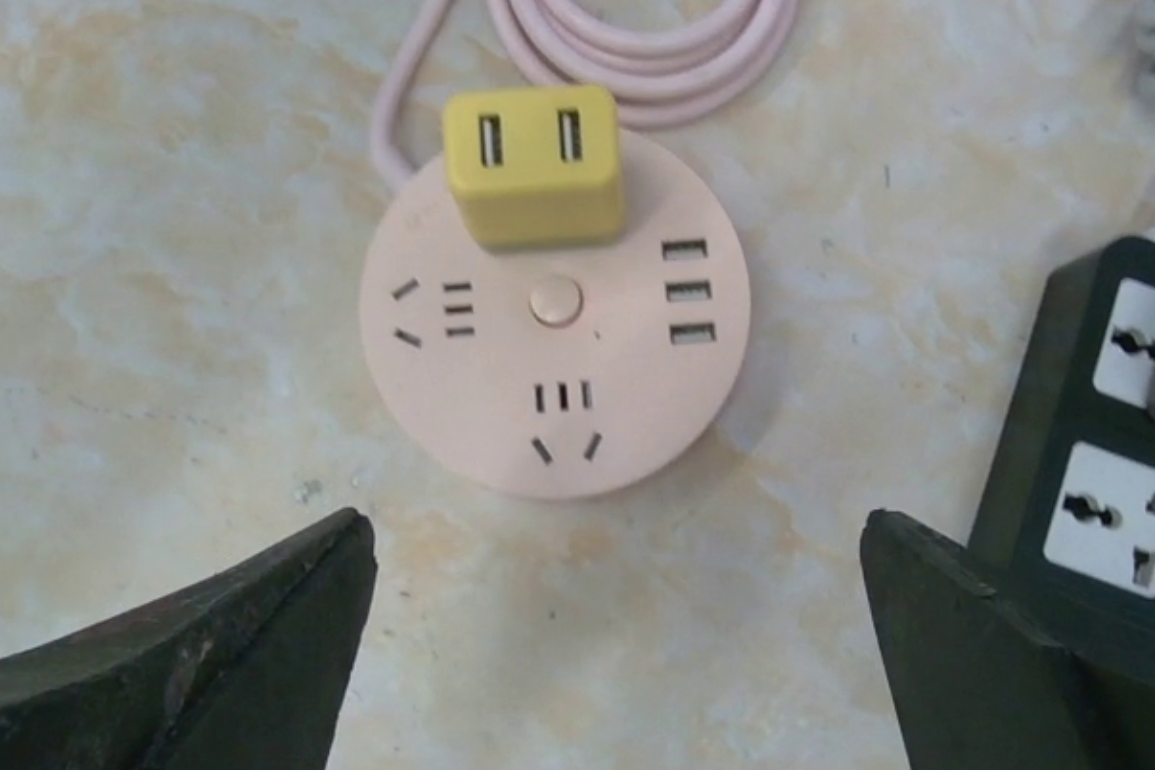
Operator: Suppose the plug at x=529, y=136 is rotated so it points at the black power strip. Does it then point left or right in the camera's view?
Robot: right
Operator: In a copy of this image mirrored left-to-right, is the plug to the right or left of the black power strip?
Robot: right
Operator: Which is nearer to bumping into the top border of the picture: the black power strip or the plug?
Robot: the plug
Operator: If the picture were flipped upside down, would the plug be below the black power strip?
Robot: yes
